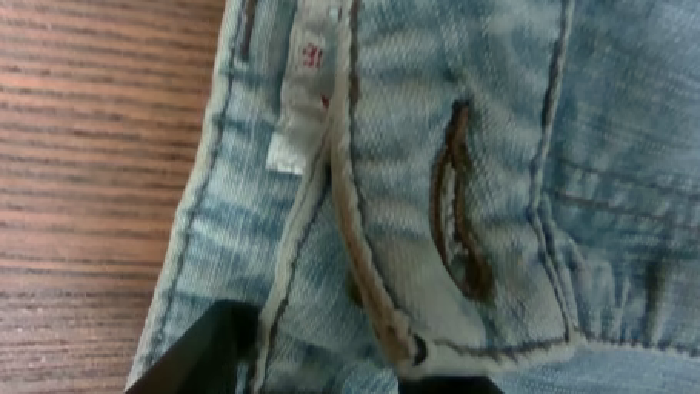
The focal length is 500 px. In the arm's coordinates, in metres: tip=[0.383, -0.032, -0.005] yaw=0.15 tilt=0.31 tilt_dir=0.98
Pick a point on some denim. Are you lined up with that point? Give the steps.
Denim: pixel (551, 199)
Spot straight below the gripper: (315, 322)
Error right in the image ~ 0.053 m
Error up in the image ~ 0.020 m
Image right, in the arm's axes = (cos(yaw), sin(yaw)) = (cos(0.15), sin(0.15)) = (0.989, 0.149)
Image up, in the arm's axes = (-sin(yaw), cos(yaw)) = (-0.149, 0.989)
Move = error right * image right + error up * image up = 0.053 * (0.989, 0.149) + 0.020 * (-0.149, 0.989) = (0.049, 0.028) m
Target = tip + move = (0.383, -0.032) + (0.049, 0.028) = (0.432, -0.004) m
Length of the move = sqrt(0.049**2 + 0.028**2) = 0.056 m
Lined up (within 0.02 m)? 0.056 >= 0.02, so no
